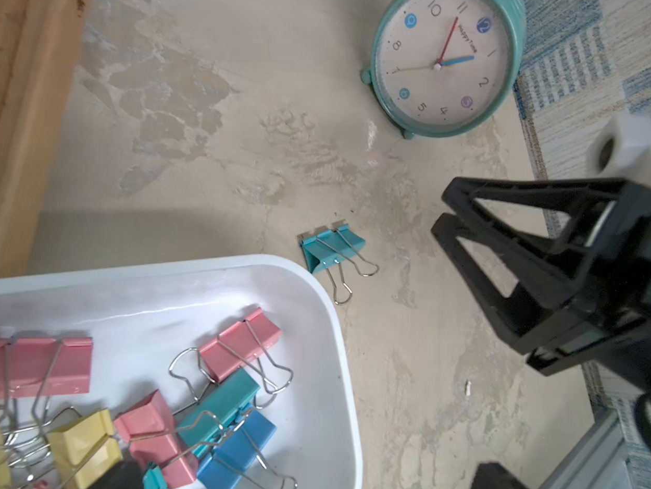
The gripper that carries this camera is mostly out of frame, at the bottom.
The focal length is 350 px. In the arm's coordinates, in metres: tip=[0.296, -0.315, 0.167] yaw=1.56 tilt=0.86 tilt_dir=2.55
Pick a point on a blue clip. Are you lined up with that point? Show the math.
Blue clip: pixel (232, 396)
Going straight down, the gripper lands at: (191, 418)
Gap right in the image ≈ 0.022 m
Gap up in the image ≈ 0.010 m
Image right, in the arm's axes = (cos(yaw), sin(yaw)) = (cos(1.56), sin(1.56)) = (0.011, 1.000)
Image up, in the arm's axes = (-sin(yaw), cos(yaw)) = (-1.000, 0.011)
Move = gap right × image right + gap up × image up = 0.022 × (0.011, 1.000) + 0.010 × (-1.000, 0.011) = (-0.010, 0.022) m
New position = tip + move = (0.296, -0.315) + (-0.010, 0.022) = (0.286, -0.293) m
Distance to move = √((-0.010)² + 0.022²) = 0.024 m
Lined up (within 0.02 m)? 0.024 ≥ 0.02, so no
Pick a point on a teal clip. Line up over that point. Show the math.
Teal clip: pixel (329, 244)
Going straight down, the gripper lands at: (191, 418)
Gap right in the image ≈ 0.103 m
Gap up in the image ≈ 0.118 m
Image right, in the arm's axes = (cos(yaw), sin(yaw)) = (cos(1.56), sin(1.56)) = (0.011, 1.000)
Image up, in the arm's axes = (-sin(yaw), cos(yaw)) = (-1.000, 0.011)
Move = gap right × image right + gap up × image up = 0.103 × (0.011, 1.000) + 0.118 × (-1.000, 0.011) = (-0.117, 0.104) m
New position = tip + move = (0.296, -0.315) + (-0.117, 0.104) = (0.179, -0.211) m
Distance to move = √((-0.117)² + 0.104²) = 0.157 m
Lined up before moving (within 0.02 m)? 0.157 ≥ 0.02, so no
